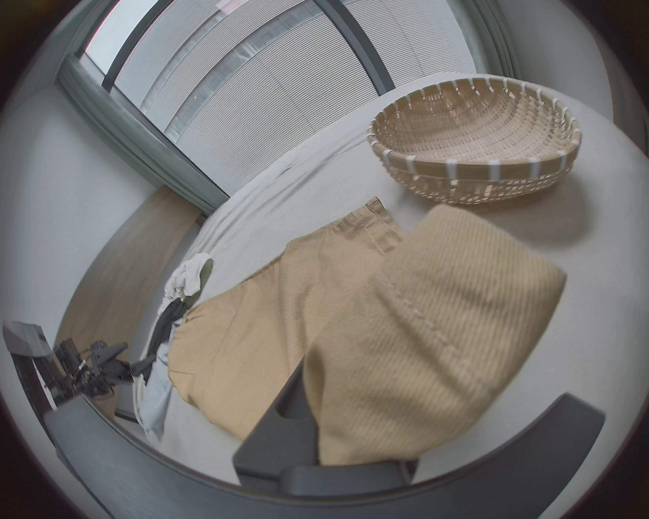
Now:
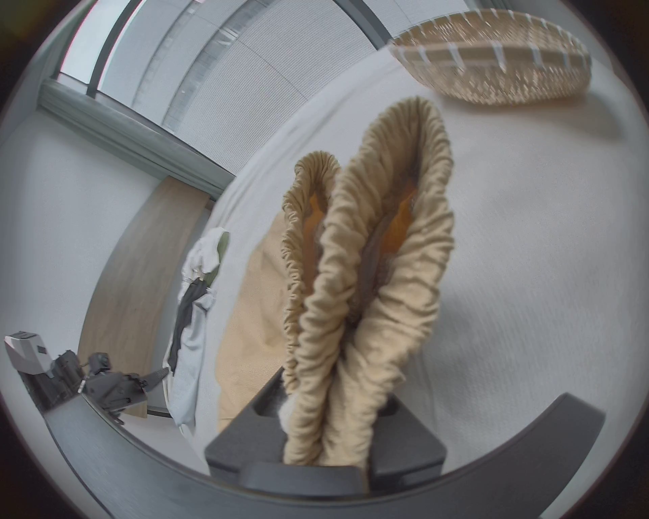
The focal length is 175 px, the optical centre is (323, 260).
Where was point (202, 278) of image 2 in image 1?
[182, 299]
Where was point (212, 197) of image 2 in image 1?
[203, 213]
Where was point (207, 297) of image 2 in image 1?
[185, 320]
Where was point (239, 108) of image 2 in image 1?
[242, 134]
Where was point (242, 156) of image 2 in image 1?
[238, 176]
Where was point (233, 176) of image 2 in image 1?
[226, 197]
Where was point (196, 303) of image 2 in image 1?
[174, 323]
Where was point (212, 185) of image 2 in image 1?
[204, 201]
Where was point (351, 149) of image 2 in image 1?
[322, 218]
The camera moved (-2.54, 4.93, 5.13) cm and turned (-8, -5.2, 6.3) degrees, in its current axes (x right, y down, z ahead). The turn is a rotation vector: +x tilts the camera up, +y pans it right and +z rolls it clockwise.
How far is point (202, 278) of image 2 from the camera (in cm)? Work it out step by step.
In image 1: (182, 299)
Lens distortion: too large to triangulate
Depth ≈ 47.2 cm
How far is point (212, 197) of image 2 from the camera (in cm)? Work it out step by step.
In image 1: (203, 213)
Lens distortion: too large to triangulate
Depth ≈ 122.2 cm
